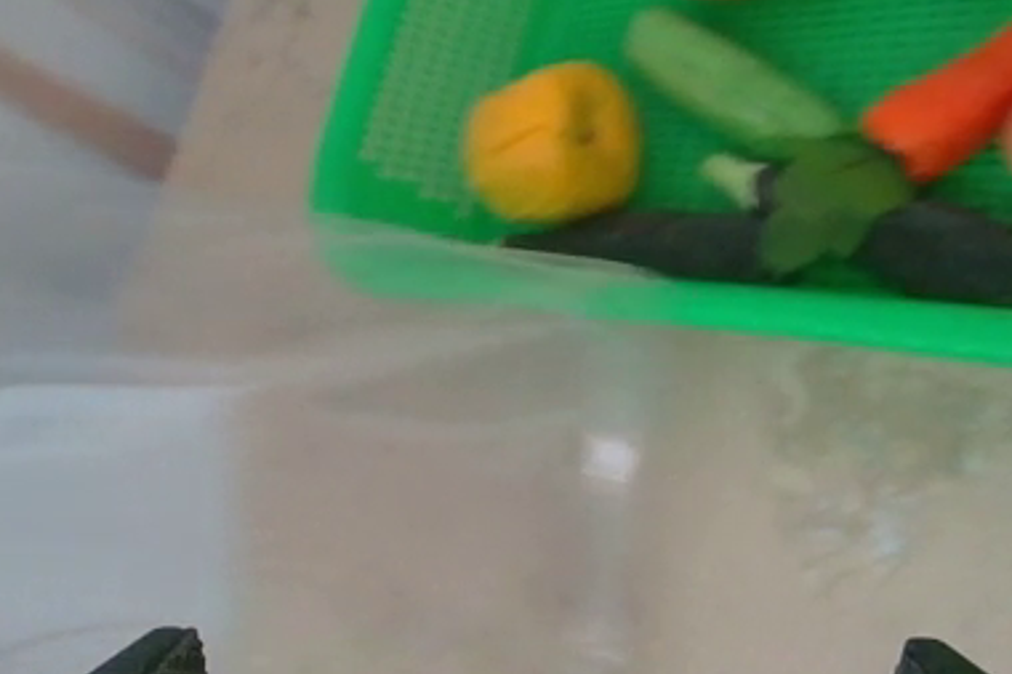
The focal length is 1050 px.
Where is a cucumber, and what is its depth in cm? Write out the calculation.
Position in the image: (760, 107)
Endpoints: (709, 124), (752, 54)
Size in pixels = √((752 - 709)² + (124 - 54)²) = 82 px
True size ≈ 3.4 cm
Distance from the camera = focal length · true size / size in pixels = 1050 · 3.4 / 82 = 43.5 cm
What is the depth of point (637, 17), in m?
0.484
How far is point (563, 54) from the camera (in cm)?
55.1
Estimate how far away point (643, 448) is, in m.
0.457
